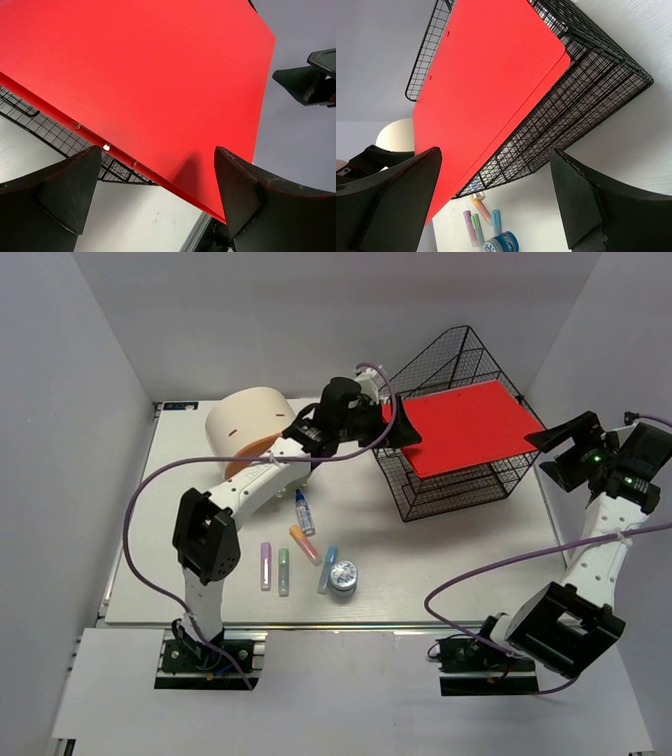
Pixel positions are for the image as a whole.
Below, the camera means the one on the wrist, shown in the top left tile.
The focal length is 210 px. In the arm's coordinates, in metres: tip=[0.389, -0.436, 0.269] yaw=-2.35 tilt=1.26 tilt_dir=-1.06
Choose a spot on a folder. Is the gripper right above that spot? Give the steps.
Folder: pixel (147, 79)
Spot straight below the gripper: (155, 151)
Offset right in the image ~ -0.006 m
Offset up in the image ~ 0.057 m
Image right, in the arm's axes = (cos(yaw), sin(yaw)) = (cos(-2.35), sin(-2.35)) = (-0.703, -0.711)
Image up, in the arm's axes = (-sin(yaw), cos(yaw)) = (0.711, -0.703)
Move = offset right * image right + offset up * image up = -0.006 * (-0.703, -0.711) + 0.057 * (0.711, -0.703) = (0.045, -0.036) m
New position = tip + move = (0.389, -0.436) + (0.045, -0.036) = (0.434, -0.472) m
Length of the move = sqrt(0.045**2 + (-0.036)**2) = 0.058 m
Lined up (within 0.02 m)? 0.058 >= 0.02, so no
